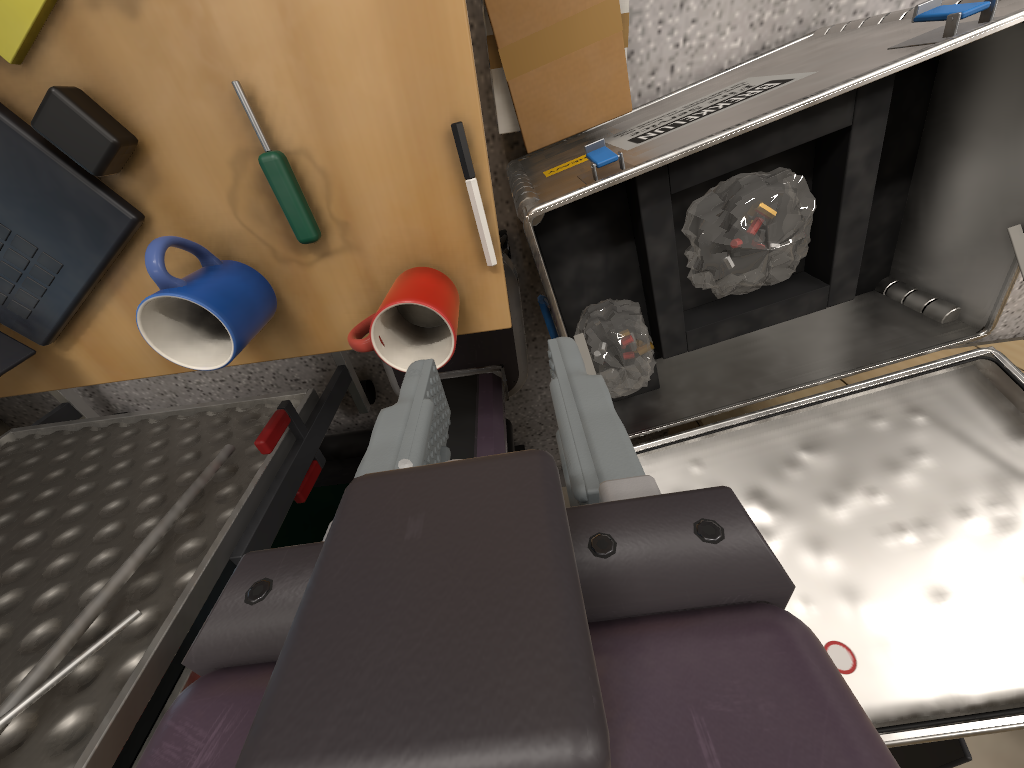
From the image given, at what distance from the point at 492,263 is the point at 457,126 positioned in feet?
0.406

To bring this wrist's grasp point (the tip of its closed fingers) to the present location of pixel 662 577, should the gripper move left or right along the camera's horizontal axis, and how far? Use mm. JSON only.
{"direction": "right", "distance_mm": 30}

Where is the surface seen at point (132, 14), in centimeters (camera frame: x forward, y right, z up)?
(29.4, -28.9, 28.1)

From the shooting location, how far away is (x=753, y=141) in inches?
22.25

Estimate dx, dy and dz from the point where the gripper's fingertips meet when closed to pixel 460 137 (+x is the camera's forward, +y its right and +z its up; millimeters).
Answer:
(183, -39, 215)

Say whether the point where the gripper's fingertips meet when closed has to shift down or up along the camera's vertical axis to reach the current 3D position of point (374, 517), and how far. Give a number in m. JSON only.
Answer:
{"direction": "down", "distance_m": 0.020}

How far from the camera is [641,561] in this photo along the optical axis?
6.2cm

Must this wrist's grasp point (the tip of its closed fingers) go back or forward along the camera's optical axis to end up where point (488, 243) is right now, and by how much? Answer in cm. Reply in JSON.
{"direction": "forward", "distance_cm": 23.9}

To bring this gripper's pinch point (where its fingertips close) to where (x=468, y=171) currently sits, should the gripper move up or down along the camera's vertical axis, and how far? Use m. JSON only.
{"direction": "up", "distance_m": 0.194}

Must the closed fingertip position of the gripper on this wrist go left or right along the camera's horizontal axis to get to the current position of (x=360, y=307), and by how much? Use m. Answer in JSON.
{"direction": "left", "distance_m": 0.167}

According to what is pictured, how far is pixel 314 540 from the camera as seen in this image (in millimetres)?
1176

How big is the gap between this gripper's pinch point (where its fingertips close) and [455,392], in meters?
0.869

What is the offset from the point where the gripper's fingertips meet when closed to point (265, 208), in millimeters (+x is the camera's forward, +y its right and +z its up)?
(219, -235, 169)

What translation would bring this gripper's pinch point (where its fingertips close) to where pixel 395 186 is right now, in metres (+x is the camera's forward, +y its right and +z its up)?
(0.214, -0.106, 0.188)

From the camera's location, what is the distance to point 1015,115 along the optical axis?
1.919 ft

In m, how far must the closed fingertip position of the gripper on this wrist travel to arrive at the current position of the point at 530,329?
1.153

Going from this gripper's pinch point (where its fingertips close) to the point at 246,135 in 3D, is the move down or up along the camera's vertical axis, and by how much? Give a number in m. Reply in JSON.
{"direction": "up", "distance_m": 0.218}

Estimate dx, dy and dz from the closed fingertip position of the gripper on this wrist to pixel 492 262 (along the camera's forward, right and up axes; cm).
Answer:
(25.0, -1.4, 12.6)
